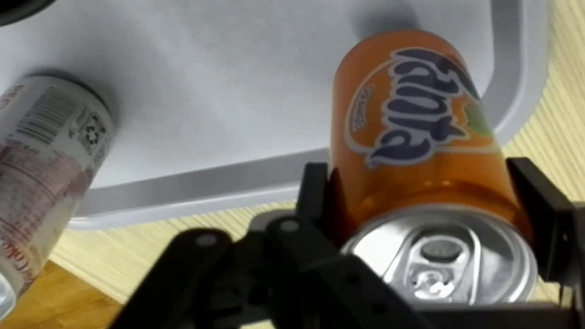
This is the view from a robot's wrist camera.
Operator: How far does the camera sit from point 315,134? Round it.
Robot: 28 cm.
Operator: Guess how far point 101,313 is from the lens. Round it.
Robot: 176 cm.
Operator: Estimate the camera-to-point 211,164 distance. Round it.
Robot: 30 cm.
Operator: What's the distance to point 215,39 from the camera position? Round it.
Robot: 24 cm.
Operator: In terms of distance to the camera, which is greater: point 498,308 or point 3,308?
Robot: Point 3,308.
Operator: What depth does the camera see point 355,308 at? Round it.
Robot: 8 cm.
